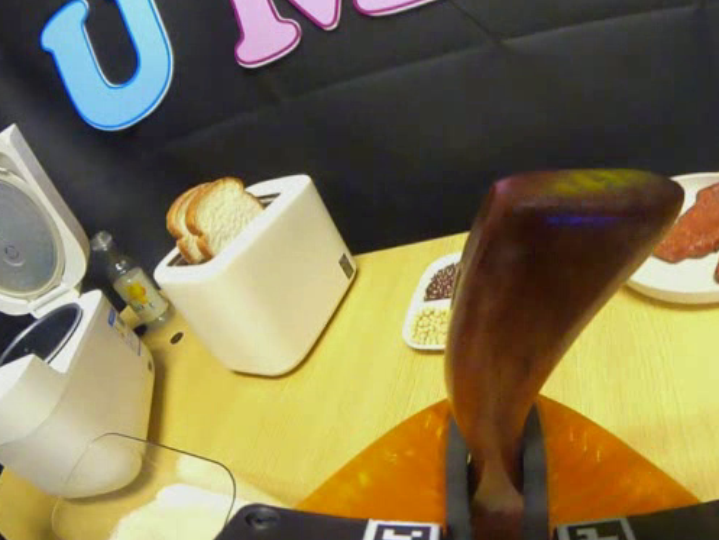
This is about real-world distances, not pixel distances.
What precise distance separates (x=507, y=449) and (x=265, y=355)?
1.306ft

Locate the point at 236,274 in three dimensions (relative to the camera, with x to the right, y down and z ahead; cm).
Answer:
(-11.9, 0.8, 43.4)

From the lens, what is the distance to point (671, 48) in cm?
41.8

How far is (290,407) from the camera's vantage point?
0.447 m

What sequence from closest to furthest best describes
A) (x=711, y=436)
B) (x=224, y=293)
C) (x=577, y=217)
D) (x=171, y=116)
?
1. (x=577, y=217)
2. (x=711, y=436)
3. (x=224, y=293)
4. (x=171, y=116)

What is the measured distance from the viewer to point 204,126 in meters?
0.694

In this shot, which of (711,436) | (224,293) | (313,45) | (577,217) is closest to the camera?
(577,217)

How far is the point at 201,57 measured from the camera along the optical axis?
622mm

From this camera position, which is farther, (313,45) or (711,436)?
(313,45)

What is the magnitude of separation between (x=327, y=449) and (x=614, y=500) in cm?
33.3

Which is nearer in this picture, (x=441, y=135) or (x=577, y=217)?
(x=577, y=217)

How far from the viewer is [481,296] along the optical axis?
80 millimetres

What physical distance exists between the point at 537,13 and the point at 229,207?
447 millimetres

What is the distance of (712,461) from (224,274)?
0.420 meters

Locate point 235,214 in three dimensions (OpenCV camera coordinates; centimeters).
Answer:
(-13.5, -6.0, 47.9)

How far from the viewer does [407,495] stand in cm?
9.7

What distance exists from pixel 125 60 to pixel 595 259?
0.850 meters

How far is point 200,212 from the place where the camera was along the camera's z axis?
17.68 inches

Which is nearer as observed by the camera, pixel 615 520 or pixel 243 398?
pixel 615 520

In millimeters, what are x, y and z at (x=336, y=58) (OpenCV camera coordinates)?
(-45, -316, 567)

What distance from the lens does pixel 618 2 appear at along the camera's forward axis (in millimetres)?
407

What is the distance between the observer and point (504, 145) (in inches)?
22.56

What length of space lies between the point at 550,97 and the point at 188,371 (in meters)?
0.634
